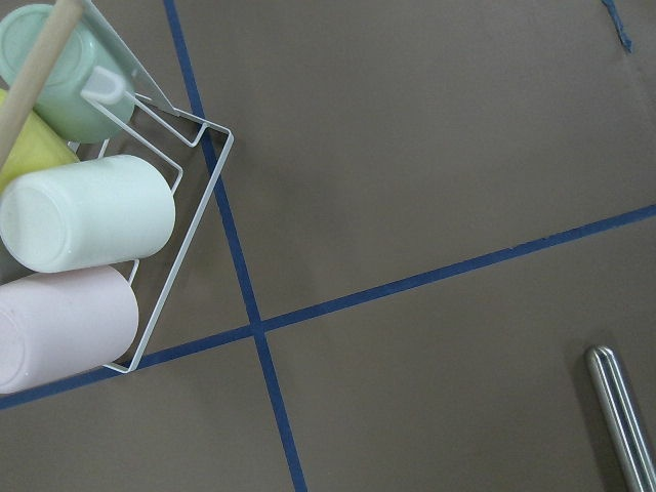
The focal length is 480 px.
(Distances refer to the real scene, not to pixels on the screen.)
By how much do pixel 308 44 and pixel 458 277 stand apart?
10.02 inches

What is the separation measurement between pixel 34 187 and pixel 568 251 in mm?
410

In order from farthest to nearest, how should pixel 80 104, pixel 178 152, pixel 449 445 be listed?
pixel 178 152
pixel 449 445
pixel 80 104

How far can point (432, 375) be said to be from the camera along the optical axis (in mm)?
409

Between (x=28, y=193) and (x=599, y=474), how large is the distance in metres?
0.474

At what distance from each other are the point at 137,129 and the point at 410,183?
0.253 meters

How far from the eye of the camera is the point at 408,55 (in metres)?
0.443

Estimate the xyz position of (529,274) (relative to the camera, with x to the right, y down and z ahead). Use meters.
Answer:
(0.177, 0.022, 0.420)

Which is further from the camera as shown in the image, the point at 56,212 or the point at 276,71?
the point at 276,71

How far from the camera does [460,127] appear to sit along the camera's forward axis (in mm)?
435

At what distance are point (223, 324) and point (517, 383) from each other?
0.257 meters

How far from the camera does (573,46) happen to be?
44.4cm

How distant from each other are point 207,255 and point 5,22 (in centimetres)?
21.6

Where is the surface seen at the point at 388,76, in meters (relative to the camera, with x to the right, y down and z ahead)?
(0.056, -0.159, 0.441)

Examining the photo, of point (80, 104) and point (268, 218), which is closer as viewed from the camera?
point (80, 104)

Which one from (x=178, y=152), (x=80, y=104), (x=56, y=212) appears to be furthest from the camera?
(x=178, y=152)

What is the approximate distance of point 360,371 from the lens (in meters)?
0.410

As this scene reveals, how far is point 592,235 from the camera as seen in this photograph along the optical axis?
424 millimetres

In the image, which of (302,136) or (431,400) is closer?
(431,400)

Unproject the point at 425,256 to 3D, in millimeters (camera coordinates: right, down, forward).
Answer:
(86, 7, 422)

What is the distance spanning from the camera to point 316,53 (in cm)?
44.3

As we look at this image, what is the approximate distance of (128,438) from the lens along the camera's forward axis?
0.402 meters

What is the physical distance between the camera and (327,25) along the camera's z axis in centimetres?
44.6
